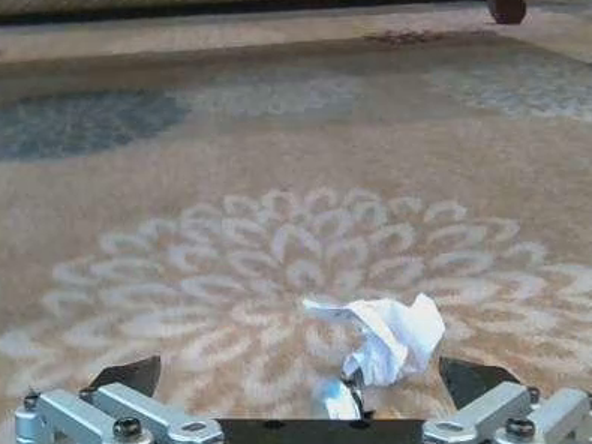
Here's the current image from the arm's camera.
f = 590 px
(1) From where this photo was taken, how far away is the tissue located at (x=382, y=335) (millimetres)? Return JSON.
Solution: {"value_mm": 351}
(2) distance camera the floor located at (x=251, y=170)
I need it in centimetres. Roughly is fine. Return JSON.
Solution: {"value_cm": 69}
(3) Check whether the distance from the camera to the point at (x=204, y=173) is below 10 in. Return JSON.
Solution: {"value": false}
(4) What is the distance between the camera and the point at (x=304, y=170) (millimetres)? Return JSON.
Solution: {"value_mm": 686}
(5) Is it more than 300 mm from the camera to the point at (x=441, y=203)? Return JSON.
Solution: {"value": true}
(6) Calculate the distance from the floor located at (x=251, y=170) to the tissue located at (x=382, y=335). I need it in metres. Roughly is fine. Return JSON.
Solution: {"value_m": 0.37}
